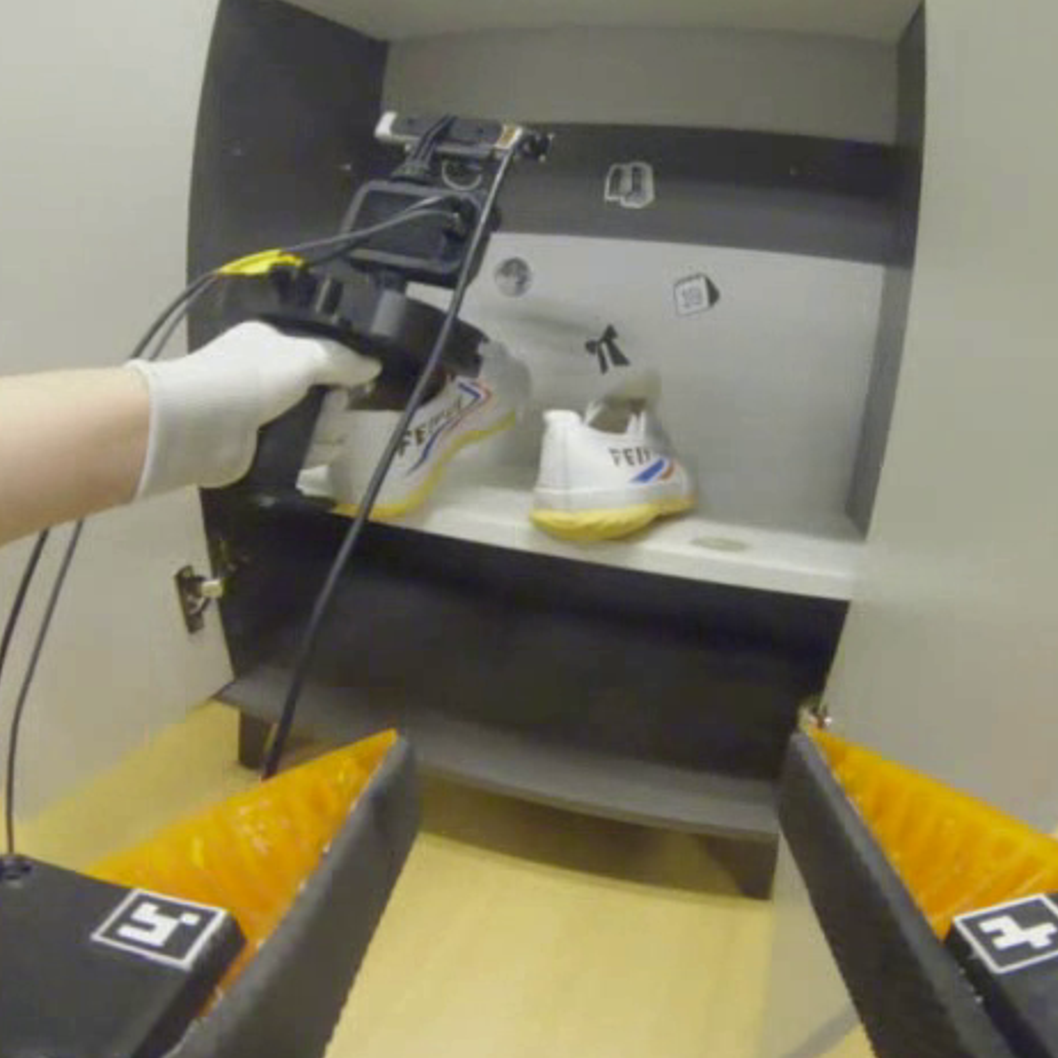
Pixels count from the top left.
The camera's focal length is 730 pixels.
Looking at the picture, what's the actual width of the placed shoe (centimetres)? A rough figure will do.
=> 9
how far away is the placed shoe from the camera in this shot
Answer in centimetres. A rough figure will do.
=> 42
